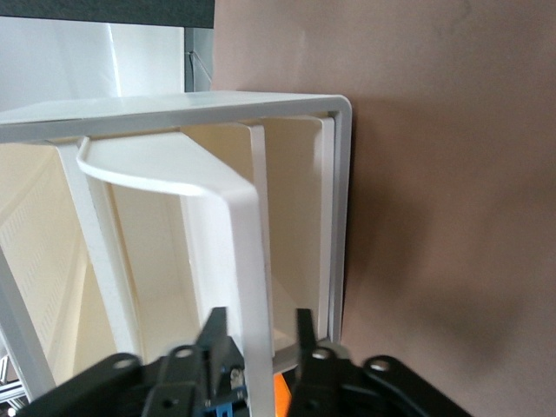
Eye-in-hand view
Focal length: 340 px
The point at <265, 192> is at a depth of 0.288 metres.
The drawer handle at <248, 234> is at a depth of 0.130 metres.
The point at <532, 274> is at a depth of 0.185 metres.
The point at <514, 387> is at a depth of 0.205 metres.
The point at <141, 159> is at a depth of 0.169 metres.
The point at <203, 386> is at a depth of 0.118 metres.
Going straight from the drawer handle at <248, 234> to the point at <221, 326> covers 0.045 metres.
